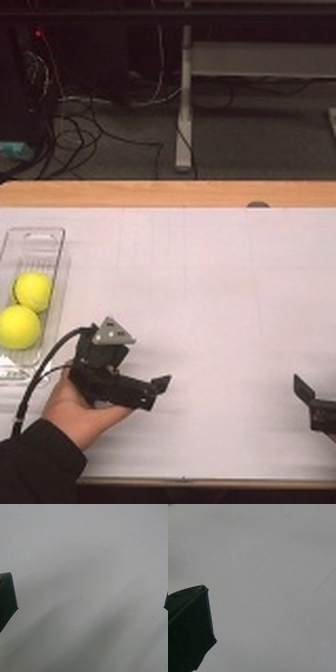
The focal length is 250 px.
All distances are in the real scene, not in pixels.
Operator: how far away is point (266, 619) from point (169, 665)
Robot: 13.1 centimeters
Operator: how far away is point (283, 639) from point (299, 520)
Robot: 20.7 centimeters
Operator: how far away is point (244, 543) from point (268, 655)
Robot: 16.6 centimeters
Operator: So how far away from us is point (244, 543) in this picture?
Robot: 30.3 centimeters
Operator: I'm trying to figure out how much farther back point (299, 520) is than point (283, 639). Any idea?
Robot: 15.6 centimeters
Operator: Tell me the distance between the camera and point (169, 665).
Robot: 7.2 centimeters
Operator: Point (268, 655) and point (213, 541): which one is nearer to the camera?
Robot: point (268, 655)
